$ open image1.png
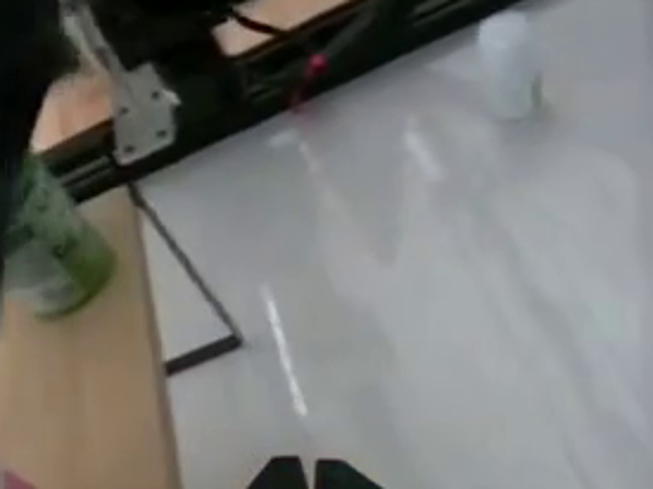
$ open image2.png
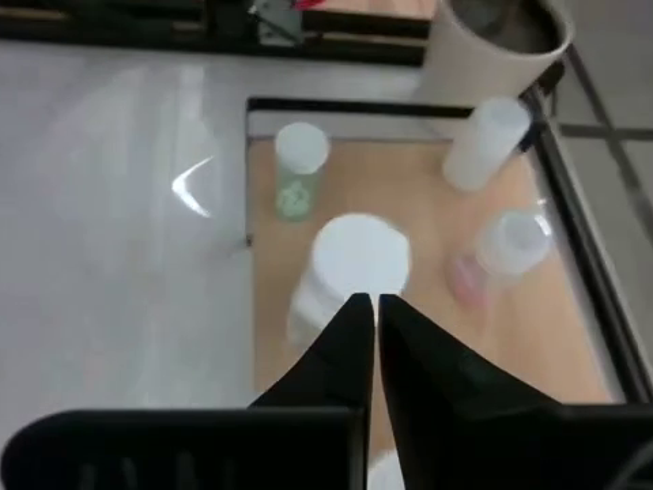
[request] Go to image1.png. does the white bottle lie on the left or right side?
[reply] right
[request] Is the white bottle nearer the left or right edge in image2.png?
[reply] right
